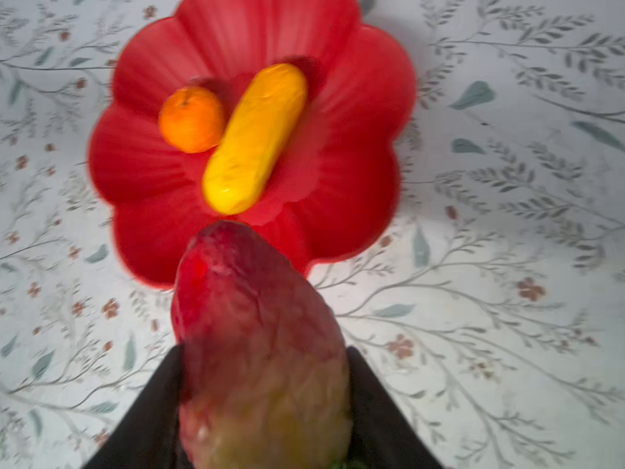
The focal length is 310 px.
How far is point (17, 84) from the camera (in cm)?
36.9
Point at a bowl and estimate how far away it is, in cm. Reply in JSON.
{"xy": [247, 22], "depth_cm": 26.5}
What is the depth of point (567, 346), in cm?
19.4
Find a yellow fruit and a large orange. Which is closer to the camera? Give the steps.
Yellow fruit: at (244, 158), depth ~ 22.4 cm
Large orange: at (192, 112), depth ~ 24.7 cm
Comparison: 22.4 < 24.7
Closer to the camera: yellow fruit
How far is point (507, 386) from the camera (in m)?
0.20
